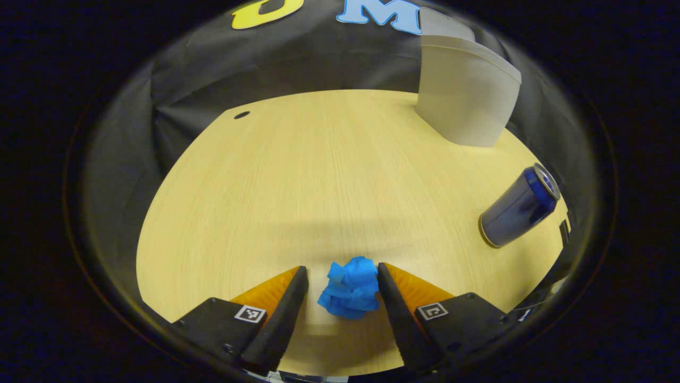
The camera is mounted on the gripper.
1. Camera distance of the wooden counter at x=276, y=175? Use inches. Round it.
about 10 inches
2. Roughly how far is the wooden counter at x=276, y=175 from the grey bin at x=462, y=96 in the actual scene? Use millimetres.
about 389 millimetres
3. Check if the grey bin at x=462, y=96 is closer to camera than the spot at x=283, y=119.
yes
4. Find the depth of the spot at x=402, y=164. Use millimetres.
about 255 millimetres
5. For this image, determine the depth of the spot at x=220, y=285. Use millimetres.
about 139 millimetres
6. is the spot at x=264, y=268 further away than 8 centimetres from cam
yes
